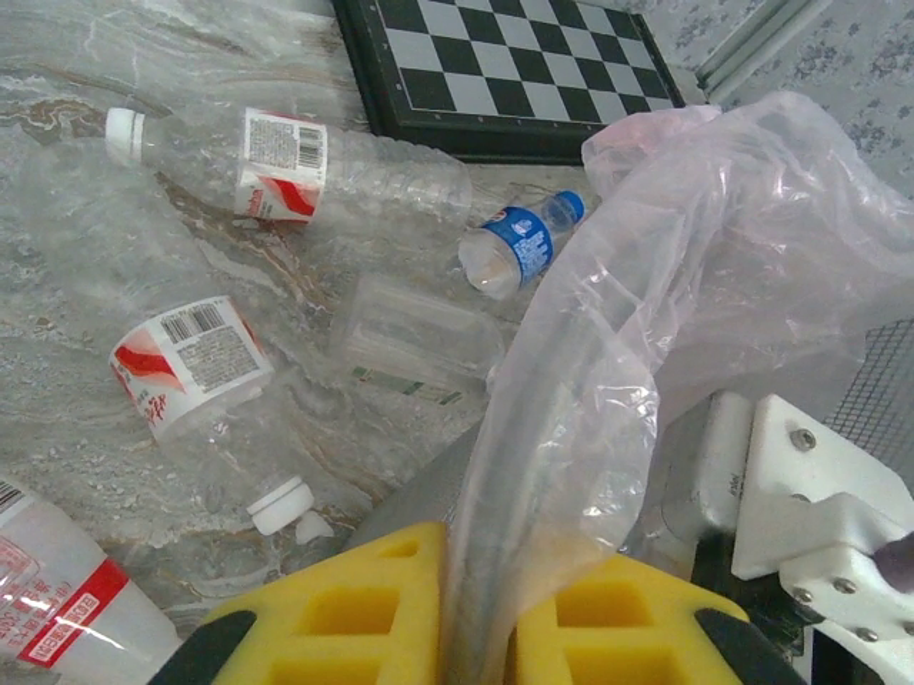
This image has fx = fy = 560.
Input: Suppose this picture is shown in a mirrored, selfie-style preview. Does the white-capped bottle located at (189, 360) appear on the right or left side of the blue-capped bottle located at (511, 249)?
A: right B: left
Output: A
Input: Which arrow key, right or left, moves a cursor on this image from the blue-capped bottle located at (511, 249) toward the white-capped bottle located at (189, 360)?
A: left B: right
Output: A
